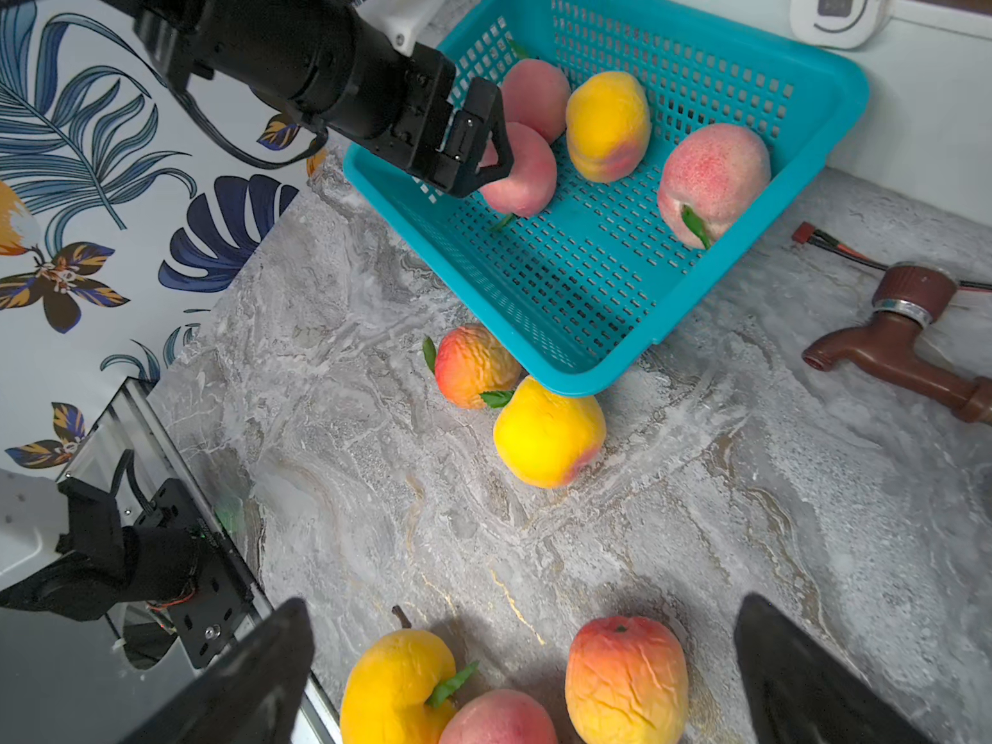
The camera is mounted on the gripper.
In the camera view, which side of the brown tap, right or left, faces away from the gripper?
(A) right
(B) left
(A)

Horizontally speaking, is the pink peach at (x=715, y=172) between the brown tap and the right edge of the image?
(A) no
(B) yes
(A)

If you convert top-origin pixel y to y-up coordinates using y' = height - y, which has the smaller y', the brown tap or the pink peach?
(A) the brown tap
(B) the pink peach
(A)

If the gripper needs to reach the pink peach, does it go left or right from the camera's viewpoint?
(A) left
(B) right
(B)

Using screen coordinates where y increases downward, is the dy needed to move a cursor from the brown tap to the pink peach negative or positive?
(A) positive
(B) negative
(B)

